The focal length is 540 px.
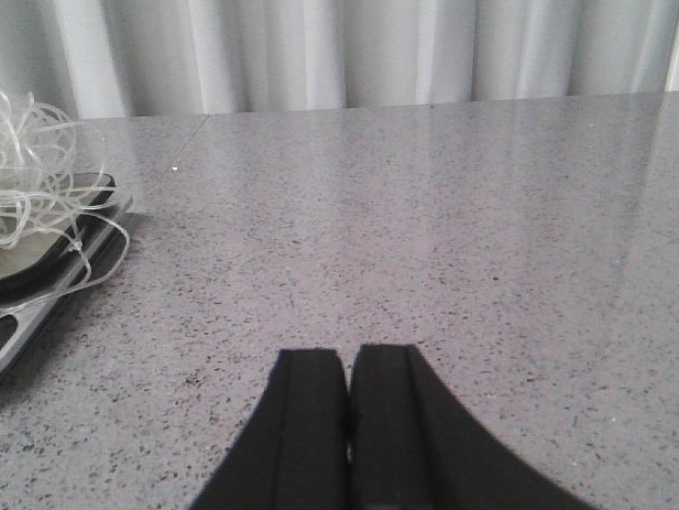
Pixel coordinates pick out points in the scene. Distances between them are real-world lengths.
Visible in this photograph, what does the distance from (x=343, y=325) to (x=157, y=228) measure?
17.7 centimetres

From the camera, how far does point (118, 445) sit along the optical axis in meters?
0.21

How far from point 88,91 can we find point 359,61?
0.33 meters

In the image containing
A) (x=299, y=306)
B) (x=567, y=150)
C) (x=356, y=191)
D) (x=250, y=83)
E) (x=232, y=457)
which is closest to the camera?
(x=232, y=457)

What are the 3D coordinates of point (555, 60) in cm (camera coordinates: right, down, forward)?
(26.4, -23.9, 66.5)

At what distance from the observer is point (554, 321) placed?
26.6cm

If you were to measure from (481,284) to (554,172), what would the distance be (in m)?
0.20

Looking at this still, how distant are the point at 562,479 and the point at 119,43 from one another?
64.3cm

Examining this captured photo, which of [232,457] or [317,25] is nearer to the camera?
[232,457]

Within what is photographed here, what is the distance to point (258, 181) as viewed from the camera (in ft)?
1.49

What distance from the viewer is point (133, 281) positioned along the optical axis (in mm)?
315

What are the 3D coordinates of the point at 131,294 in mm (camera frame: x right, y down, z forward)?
(-116, 22, 302)

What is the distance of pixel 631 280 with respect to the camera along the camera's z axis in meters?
0.29

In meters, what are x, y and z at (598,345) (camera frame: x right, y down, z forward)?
(0.117, 0.041, 0.249)

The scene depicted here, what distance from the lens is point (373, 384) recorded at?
0.10m

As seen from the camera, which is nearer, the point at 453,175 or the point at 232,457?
the point at 232,457

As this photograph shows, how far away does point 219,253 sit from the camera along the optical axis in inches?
13.44

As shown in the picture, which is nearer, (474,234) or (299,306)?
(299,306)

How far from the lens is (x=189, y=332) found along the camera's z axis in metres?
0.27

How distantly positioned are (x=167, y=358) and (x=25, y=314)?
0.224 ft

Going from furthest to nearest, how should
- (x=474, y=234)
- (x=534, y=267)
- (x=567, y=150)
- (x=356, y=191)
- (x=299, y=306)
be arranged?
(x=567, y=150), (x=356, y=191), (x=474, y=234), (x=534, y=267), (x=299, y=306)

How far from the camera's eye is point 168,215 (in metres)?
0.40

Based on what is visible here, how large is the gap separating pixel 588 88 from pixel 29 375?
0.69m
